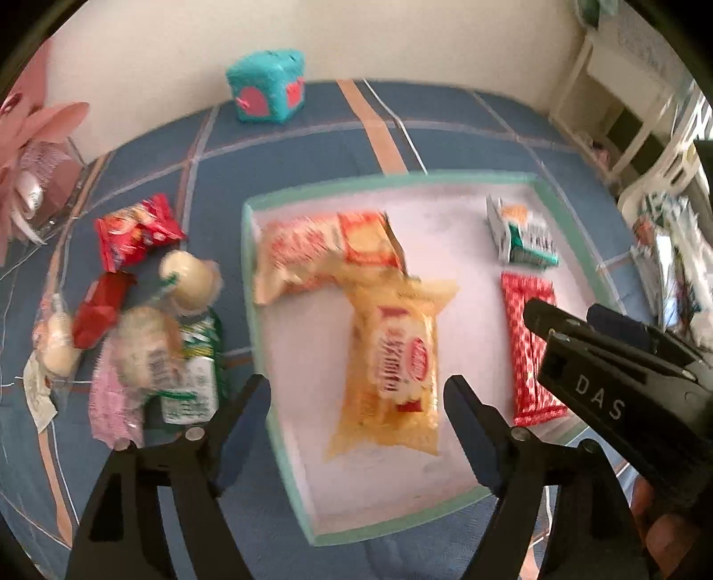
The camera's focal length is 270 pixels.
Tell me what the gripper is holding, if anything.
The gripper does not appear to be holding anything.
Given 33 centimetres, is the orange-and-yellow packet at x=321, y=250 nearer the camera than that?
yes
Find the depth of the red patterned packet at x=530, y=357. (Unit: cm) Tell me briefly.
About 16.6 centimetres from the camera.
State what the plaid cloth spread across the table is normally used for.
It is normally used to cover and protect a table.
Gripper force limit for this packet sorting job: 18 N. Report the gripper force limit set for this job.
The gripper force limit is 18 N.
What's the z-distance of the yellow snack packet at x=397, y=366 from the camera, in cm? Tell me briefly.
12.2 centimetres or so.
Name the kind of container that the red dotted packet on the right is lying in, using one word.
Tray
